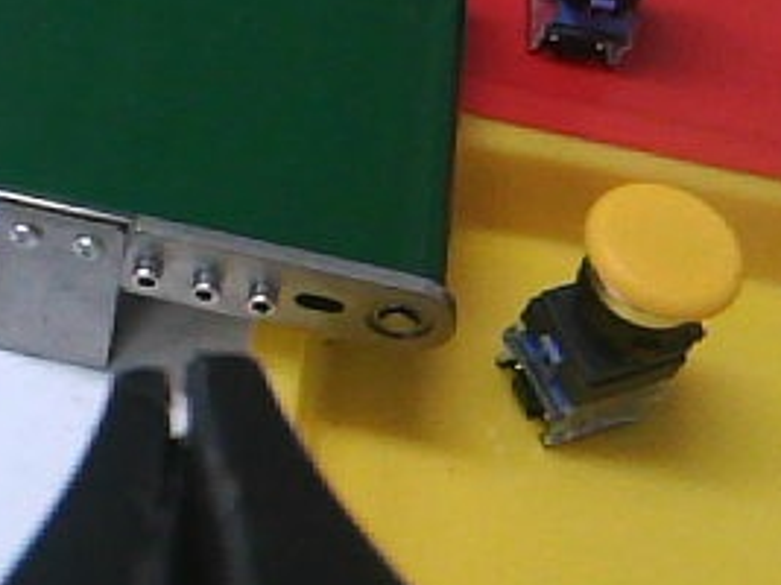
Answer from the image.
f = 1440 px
The yellow button at <659, 247> has a width of 36 millimeters.
The yellow button at <659, 247> sits 345 millimeters from the camera.
